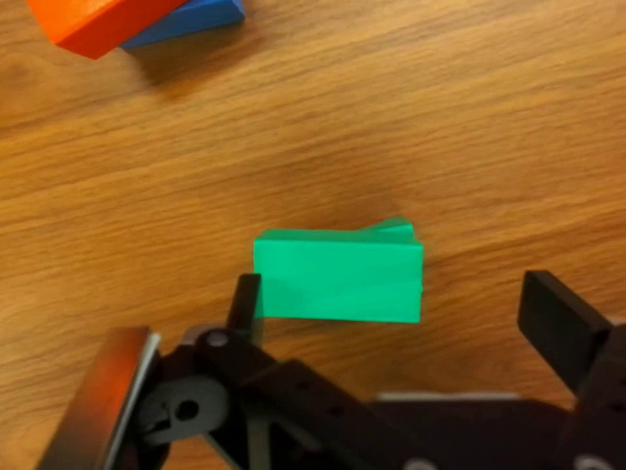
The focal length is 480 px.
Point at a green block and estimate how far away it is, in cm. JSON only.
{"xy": [341, 275], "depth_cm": 17.2}
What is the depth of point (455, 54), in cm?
21.4
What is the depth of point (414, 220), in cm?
22.8
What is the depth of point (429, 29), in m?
0.213
